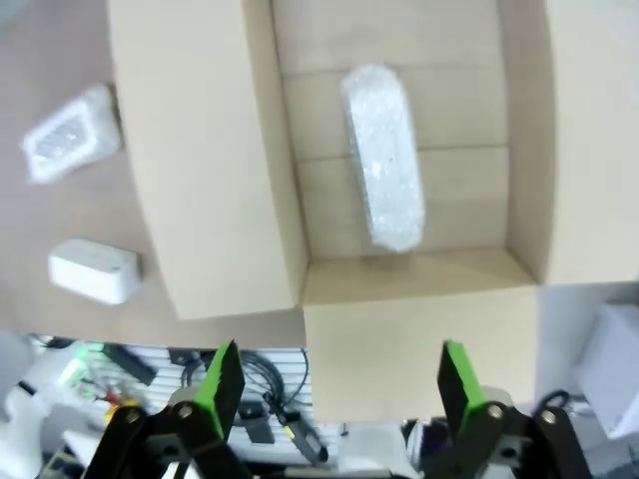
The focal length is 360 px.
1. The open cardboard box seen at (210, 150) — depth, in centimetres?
28.5 centimetres.
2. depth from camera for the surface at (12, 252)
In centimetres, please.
50.9 centimetres.
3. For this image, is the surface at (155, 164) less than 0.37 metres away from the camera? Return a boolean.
True
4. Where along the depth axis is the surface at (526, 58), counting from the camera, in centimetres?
27.4 centimetres.
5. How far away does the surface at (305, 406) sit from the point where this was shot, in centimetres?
75.5 centimetres.
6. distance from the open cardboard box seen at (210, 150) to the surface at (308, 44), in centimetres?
16.4 centimetres.
